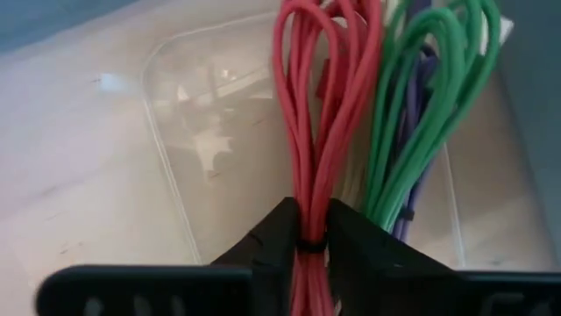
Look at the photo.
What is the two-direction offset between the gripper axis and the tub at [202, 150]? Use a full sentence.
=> Aligning the claw with the tub at [202, 150] in the gripper's frame takes 4.2 cm to the left and 2.1 cm up.
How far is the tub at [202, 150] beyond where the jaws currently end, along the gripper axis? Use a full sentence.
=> The along-axis distance from the fingertips to the tub at [202, 150] works out to 0.9 cm.
